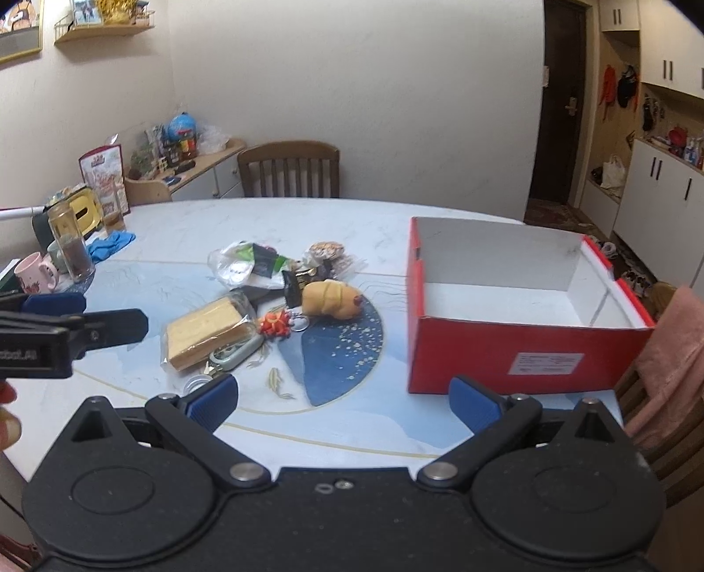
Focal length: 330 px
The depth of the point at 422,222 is 42.9 cm.
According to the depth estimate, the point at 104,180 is 74.1 cm from the camera.
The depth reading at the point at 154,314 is 45.4 cm.
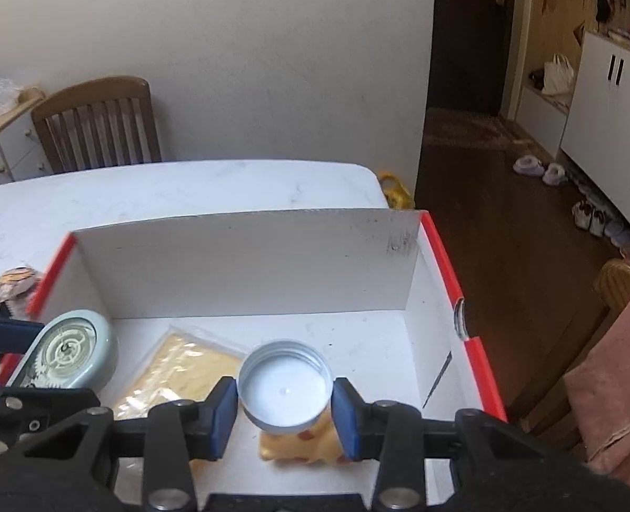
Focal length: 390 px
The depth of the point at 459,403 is 19.8 cm.
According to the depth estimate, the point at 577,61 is 184.8 cm from the camera.
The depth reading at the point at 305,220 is 28.2 cm.
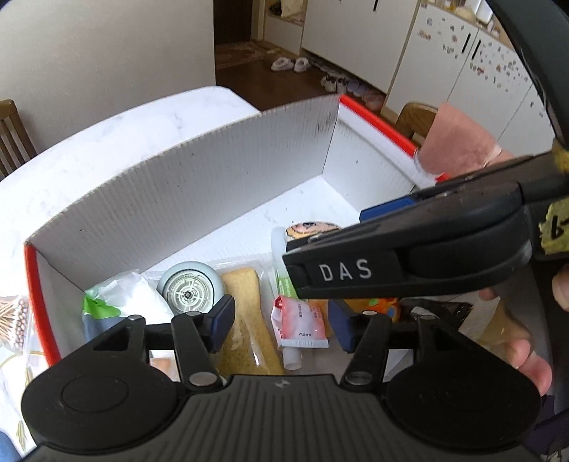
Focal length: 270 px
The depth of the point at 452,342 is 7.2 cm.
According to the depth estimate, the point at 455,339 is 7.2 cm from the camera.
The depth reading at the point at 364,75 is 167.8 cm.
